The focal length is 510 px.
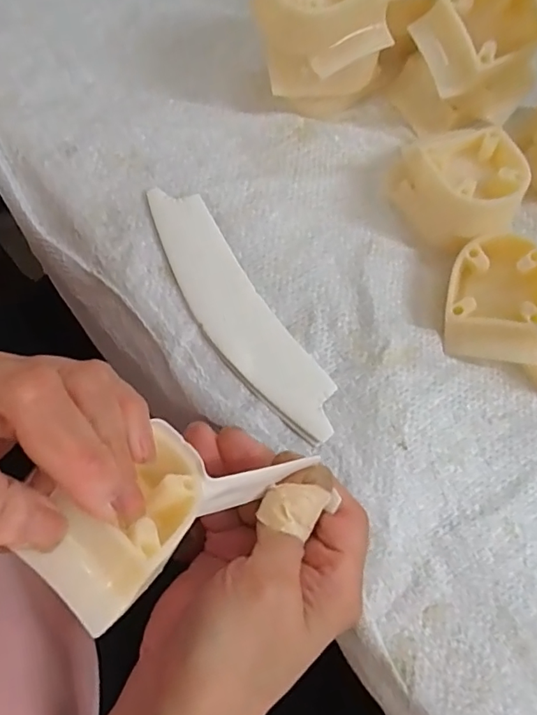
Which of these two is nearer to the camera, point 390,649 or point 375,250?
point 390,649

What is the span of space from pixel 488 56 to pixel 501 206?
76 mm

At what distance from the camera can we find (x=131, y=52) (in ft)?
0.971

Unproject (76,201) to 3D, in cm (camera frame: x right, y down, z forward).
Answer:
(-10.6, -8.6, 27.2)

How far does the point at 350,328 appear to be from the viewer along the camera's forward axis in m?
0.272

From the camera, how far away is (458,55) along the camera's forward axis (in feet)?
0.835

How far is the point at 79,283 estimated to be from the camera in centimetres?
28.6

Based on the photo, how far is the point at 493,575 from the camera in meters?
0.250

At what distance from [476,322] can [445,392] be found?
38 mm

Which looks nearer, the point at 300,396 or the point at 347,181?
the point at 300,396

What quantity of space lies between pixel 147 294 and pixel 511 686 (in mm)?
251

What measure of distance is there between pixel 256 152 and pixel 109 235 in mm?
97

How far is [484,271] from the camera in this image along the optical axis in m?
0.267

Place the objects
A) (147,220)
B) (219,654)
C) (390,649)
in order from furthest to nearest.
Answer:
(147,220)
(390,649)
(219,654)

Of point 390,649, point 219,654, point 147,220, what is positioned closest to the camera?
point 219,654

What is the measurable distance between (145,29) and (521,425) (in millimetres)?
314

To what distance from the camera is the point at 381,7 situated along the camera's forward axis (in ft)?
0.818

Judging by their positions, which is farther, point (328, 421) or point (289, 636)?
point (328, 421)

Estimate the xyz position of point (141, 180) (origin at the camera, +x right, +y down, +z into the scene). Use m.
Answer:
(-0.071, -0.100, 0.278)

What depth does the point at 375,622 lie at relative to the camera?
24.5cm

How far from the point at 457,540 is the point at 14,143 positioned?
31.5 cm

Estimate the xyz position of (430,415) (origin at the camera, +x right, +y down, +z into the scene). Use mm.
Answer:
(81, 29, 261)

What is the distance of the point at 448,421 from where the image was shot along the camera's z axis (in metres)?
0.263
